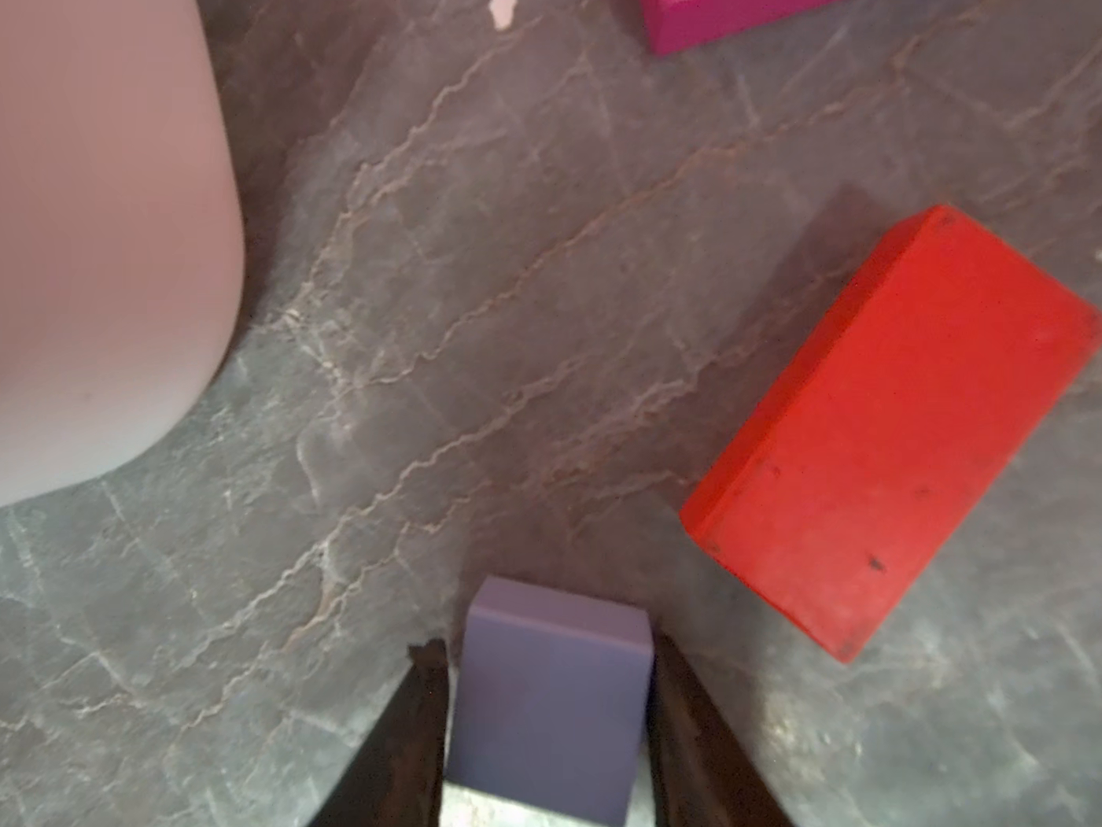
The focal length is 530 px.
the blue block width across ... 30 mm
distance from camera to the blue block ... 85 mm
